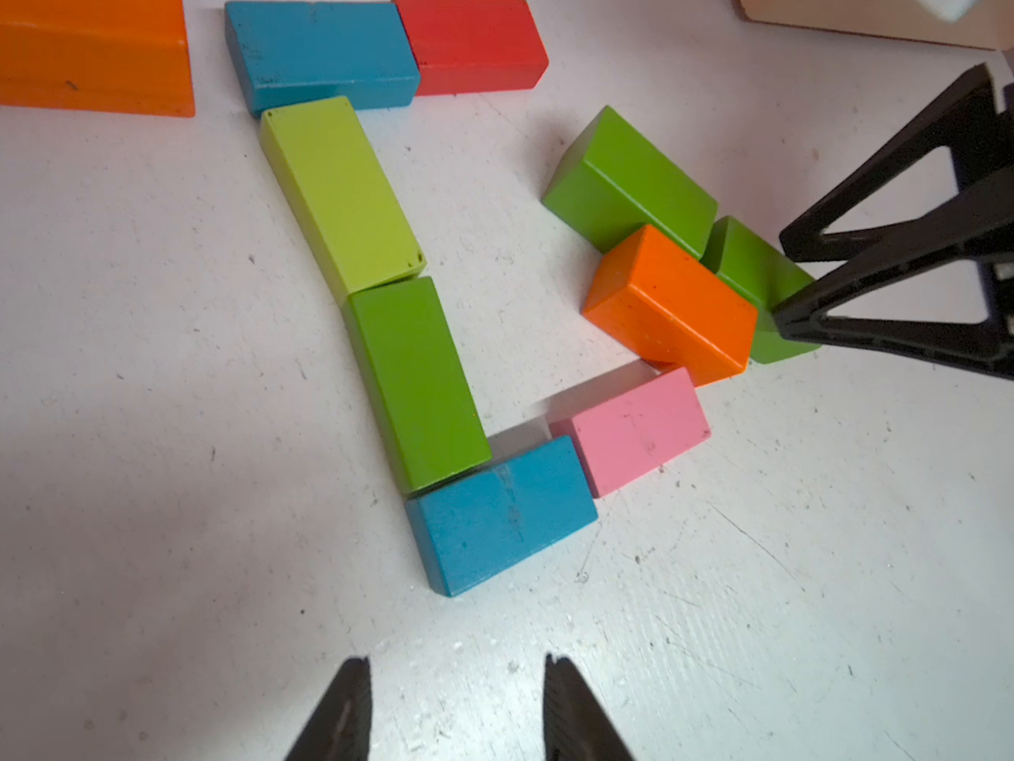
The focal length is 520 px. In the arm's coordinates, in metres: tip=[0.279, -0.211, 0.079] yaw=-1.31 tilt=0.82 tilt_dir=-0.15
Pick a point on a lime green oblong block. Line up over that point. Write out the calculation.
Lime green oblong block: pixel (618, 186)
Spot straight below the gripper: (366, 634)
Gap right in the image ≈ 0.082 m
Gap up in the image ≈ 0.143 m
Image right, in the arm's axes = (cos(yaw), sin(yaw)) = (cos(-1.31), sin(-1.31)) = (0.258, -0.966)
Image up, in the arm's axes = (-sin(yaw), cos(yaw)) = (0.966, 0.258)
Move = gap right × image right + gap up × image up = 0.082 × (0.258, -0.966) + 0.143 × (0.966, 0.258) = (0.159, -0.042) m
New position = tip + move = (0.279, -0.211) + (0.159, -0.042) = (0.438, -0.253) m
Distance to move = √(0.159² + (-0.042)²) = 0.164 m
Lined up to begin with (within 0.02 m)? 0.164 ≥ 0.02, so no
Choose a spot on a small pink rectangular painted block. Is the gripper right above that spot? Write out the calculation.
Small pink rectangular painted block: pixel (638, 429)
Spot straight below the gripper: (366, 634)
Gap right in the image ≈ 0.095 m
Gap up in the image ≈ 0.062 m
Image right, in the arm's axes = (cos(yaw), sin(yaw)) = (cos(-1.31), sin(-1.31)) = (0.258, -0.966)
Image up, in the arm's axes = (-sin(yaw), cos(yaw)) = (0.966, 0.258)
Move = gap right × image right + gap up × image up = 0.095 × (0.258, -0.966) + 0.062 × (0.966, 0.258) = (0.084, -0.076) m
New position = tip + move = (0.279, -0.211) + (0.084, -0.076) = (0.363, -0.287) m
Distance to move = √(0.084² + (-0.076)²) = 0.113 m
Lined up (within 0.02 m)? 0.113 ≥ 0.02, so no
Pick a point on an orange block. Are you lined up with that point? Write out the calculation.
Orange block: pixel (45, 22)
Spot straight below the gripper: (366, 634)
Gap right in the image ≈ -0.093 m
Gap up in the image ≈ 0.140 m
Image right, in the arm's axes = (cos(yaw), sin(yaw)) = (cos(-1.31), sin(-1.31)) = (0.258, -0.966)
Image up, in the arm's axes = (-sin(yaw), cos(yaw)) = (0.966, 0.258)
Move = gap right × image right + gap up × image up = -0.093 × (0.258, -0.966) + 0.140 × (0.966, 0.258) = (0.111, 0.126) m
New position = tip + move = (0.279, -0.211) + (0.111, 0.126) = (0.390, -0.085) m
Distance to move = √(0.111² + 0.126²) = 0.168 m
Lined up (within 0.02 m)? 0.168 ≥ 0.02, so no
